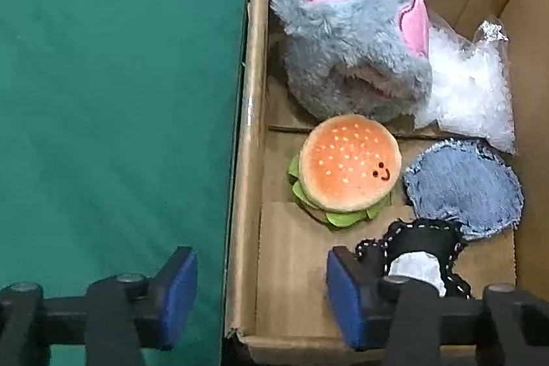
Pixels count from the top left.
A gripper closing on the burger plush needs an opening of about 4.9 centimetres.
